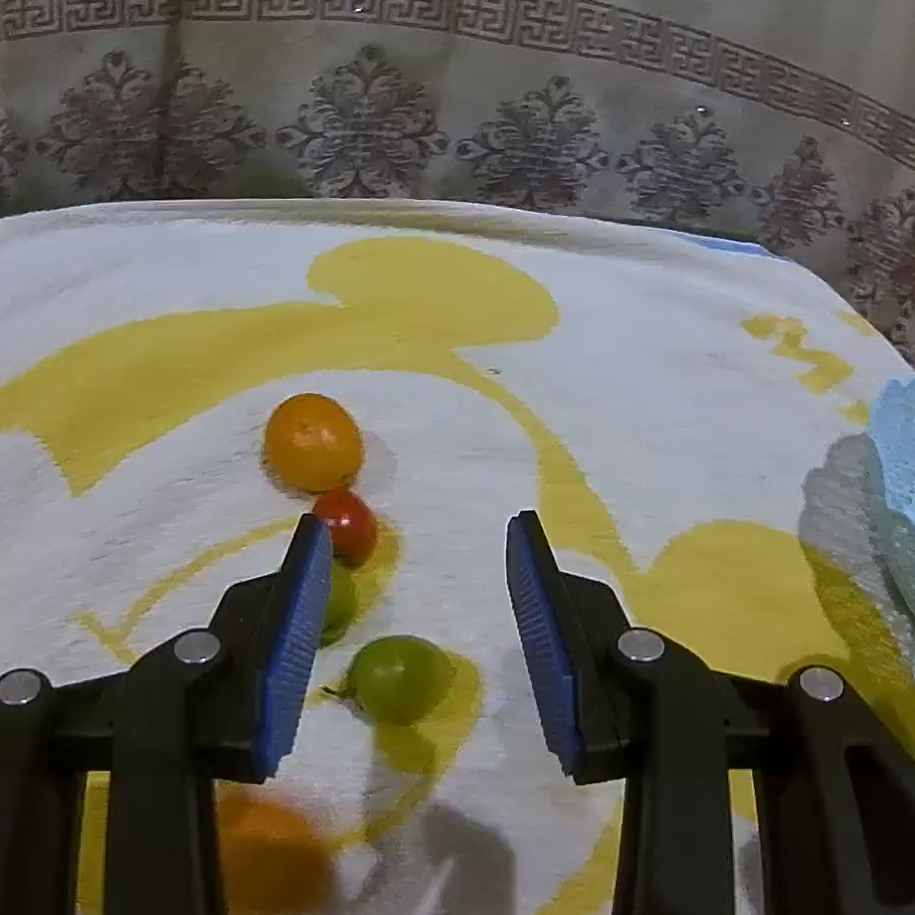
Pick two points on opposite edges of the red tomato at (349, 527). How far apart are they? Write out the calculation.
Real size: about 2.7 cm
Opposite edges: (332, 492), (366, 559)
Size in the image = sqrt((366 - 332)^2 + (559 - 492)^2) = 75 px
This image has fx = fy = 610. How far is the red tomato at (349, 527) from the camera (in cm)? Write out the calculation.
Depth = focal length * real size / size in the image = 610 * 2.7 / 75 = 22.0 cm
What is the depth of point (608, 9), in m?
0.417
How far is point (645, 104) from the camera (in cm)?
48.1
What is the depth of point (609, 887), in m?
0.129
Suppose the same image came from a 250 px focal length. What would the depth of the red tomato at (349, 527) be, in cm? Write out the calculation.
Depth = focal length * real size / size in the image = 250 * 2.7 / 75 = 9.0 cm
